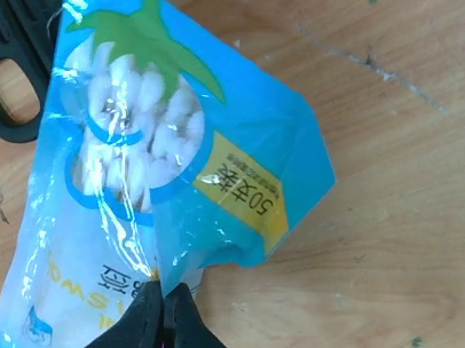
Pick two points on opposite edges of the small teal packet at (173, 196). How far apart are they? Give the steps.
Actual size ≈ 8.0 cm
Edge pixels: (34, 166), (297, 223)
Size in pixels = √((297 - 34)² + (223 - 166)²) = 269 px
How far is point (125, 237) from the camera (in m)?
0.142
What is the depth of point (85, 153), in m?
0.138
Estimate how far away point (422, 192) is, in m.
0.132
